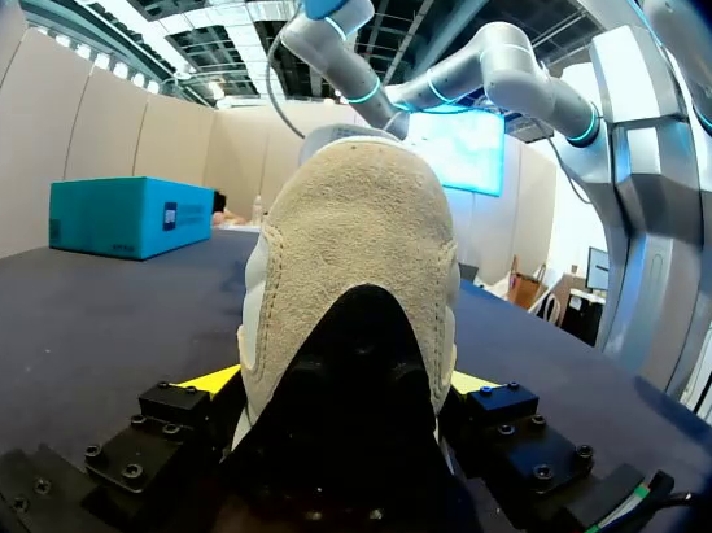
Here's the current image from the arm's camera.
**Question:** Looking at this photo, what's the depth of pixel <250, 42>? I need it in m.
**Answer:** 3.034 m from the camera.

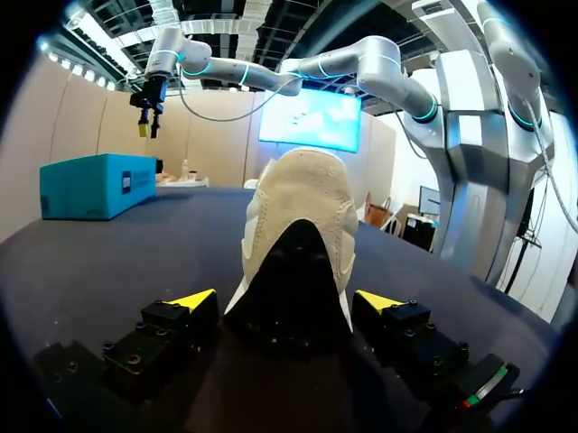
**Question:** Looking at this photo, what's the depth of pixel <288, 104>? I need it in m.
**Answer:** 1.749 m from the camera.

